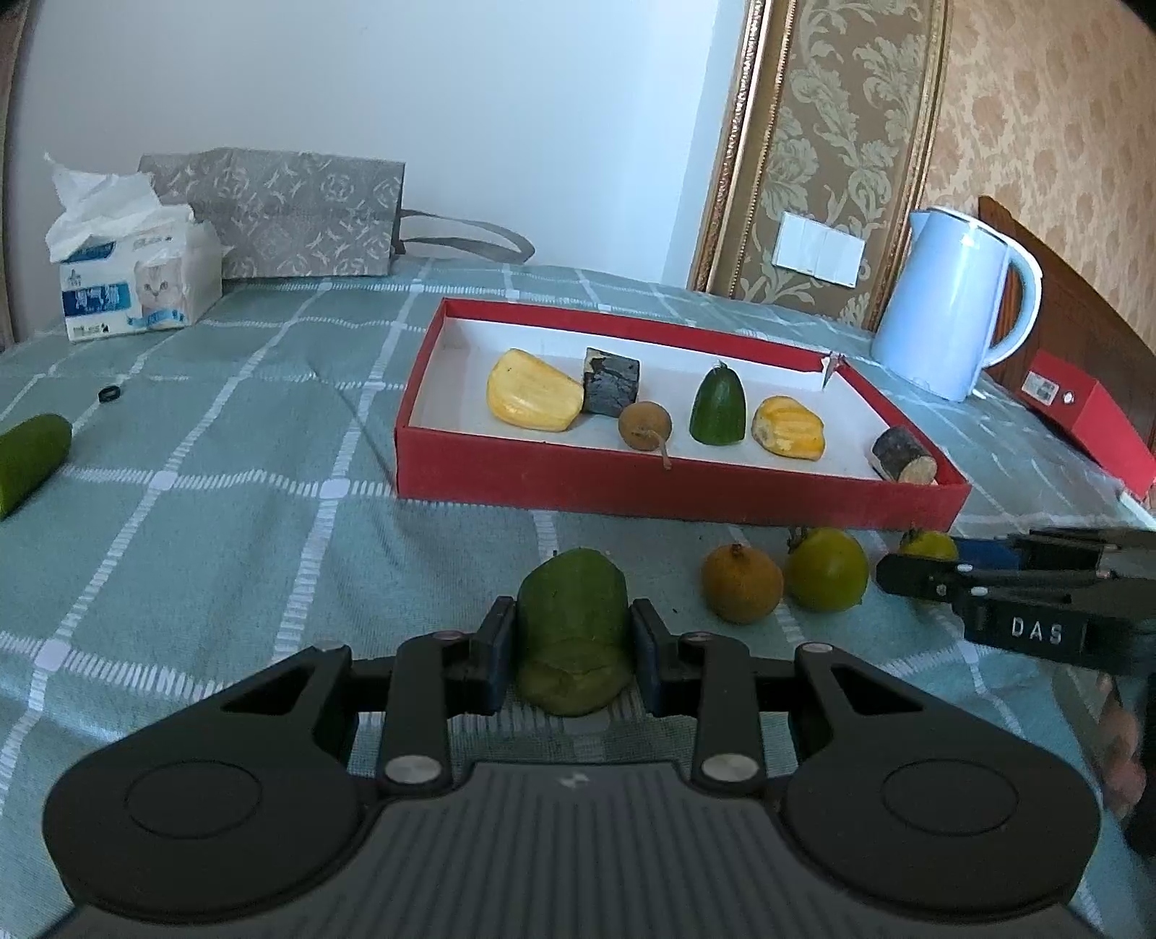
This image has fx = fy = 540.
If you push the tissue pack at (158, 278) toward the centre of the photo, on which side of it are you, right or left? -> Left.
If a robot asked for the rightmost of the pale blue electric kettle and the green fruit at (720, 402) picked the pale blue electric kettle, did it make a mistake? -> No.
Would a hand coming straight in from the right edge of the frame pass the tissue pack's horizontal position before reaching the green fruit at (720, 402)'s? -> No.
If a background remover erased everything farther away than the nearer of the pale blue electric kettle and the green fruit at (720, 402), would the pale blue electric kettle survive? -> No.
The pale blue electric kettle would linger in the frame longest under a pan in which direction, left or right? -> Right.
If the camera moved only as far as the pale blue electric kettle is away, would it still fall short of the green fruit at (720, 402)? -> No.
